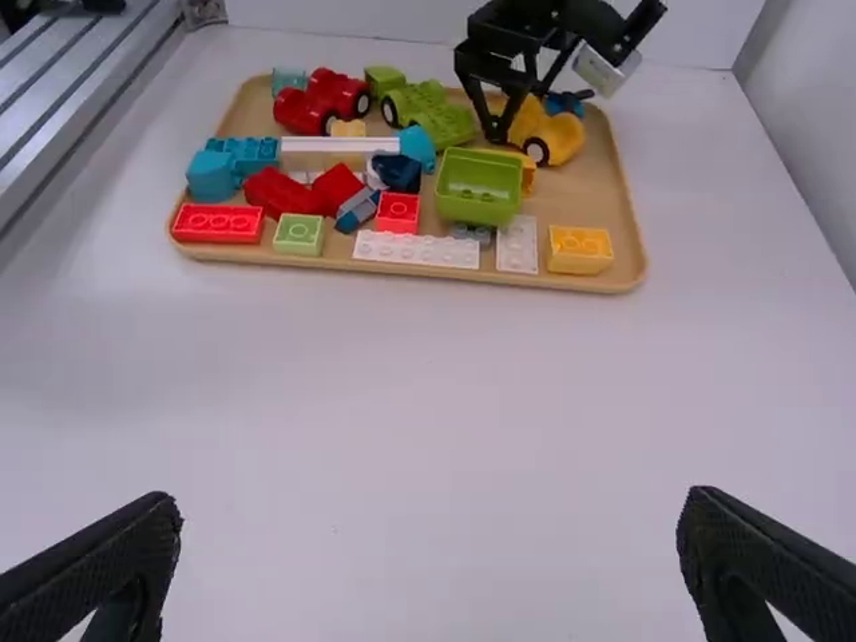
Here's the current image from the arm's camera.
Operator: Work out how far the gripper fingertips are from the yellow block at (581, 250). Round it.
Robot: Approx. 13 inches.
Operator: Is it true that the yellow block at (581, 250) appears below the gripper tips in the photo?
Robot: No.
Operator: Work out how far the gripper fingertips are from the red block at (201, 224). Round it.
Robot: Approx. 15 inches.
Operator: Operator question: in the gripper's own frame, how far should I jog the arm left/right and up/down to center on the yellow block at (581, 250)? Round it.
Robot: 4 inches right, 2 inches down.
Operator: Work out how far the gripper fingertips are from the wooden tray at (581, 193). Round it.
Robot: Approx. 17 inches.
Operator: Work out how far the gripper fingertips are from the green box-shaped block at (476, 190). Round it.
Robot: Approx. 15 inches.
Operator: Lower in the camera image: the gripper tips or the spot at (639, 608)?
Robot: The spot at (639, 608).
